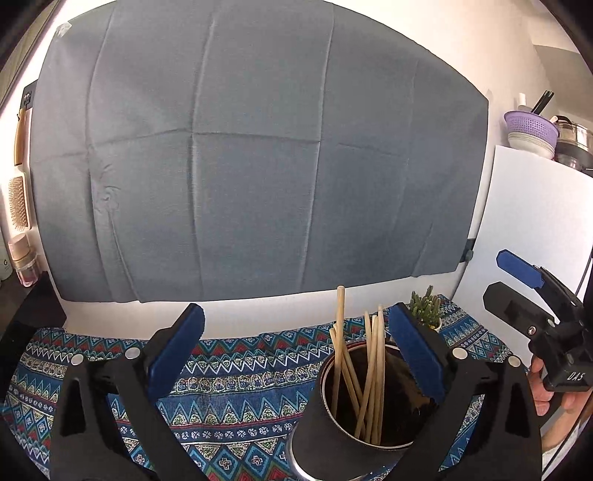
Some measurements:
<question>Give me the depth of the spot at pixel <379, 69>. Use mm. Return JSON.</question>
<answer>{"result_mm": 325}</answer>
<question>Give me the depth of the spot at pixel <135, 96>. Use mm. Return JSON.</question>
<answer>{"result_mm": 231}</answer>
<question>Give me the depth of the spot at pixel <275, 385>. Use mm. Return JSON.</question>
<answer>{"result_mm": 274}</answer>
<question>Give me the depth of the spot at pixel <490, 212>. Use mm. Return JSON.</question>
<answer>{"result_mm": 572}</answer>
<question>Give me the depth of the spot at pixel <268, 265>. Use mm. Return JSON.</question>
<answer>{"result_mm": 423}</answer>
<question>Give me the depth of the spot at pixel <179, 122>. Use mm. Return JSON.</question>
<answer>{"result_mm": 276}</answer>
